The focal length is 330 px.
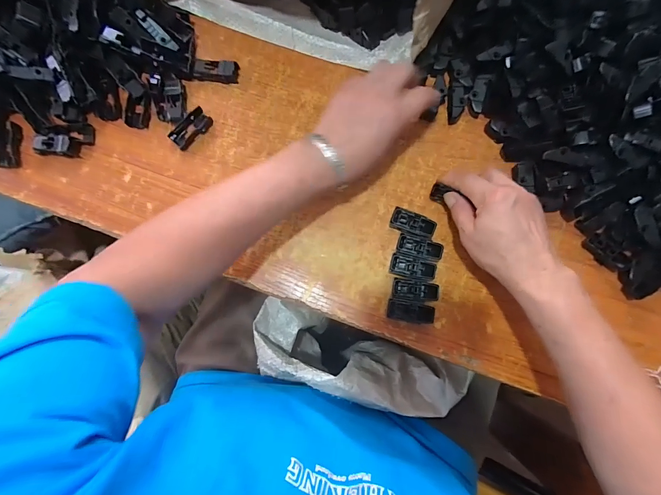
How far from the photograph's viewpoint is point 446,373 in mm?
426

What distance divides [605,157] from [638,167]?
0.096ft

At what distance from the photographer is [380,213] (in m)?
0.386

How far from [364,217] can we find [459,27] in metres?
0.259

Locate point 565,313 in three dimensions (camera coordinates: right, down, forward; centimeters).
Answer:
(19.4, 5.4, 27.0)

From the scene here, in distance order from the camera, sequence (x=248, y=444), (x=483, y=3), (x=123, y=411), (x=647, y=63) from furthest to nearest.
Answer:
(x=483, y=3) > (x=647, y=63) > (x=248, y=444) > (x=123, y=411)

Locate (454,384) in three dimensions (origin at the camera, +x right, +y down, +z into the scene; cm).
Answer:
(16.0, 17.6, 42.1)

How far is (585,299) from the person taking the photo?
27.5 cm

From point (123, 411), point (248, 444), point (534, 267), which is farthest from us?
point (534, 267)

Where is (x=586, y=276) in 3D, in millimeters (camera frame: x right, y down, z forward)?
(292, 33, 373)

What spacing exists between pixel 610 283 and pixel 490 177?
0.190 metres

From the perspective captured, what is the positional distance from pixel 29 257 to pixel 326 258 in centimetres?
40.9

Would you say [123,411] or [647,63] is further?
[647,63]

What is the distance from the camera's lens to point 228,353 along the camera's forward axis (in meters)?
0.431

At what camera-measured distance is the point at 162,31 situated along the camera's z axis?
398 millimetres

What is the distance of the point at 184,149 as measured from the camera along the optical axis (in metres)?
0.400

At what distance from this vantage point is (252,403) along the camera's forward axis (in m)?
0.292

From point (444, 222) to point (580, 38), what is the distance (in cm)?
24.3

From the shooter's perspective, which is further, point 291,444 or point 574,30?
point 574,30

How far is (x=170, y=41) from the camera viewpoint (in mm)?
401

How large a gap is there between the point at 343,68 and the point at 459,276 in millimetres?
291

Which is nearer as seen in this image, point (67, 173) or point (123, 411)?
point (123, 411)

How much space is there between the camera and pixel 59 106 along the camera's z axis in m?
0.392
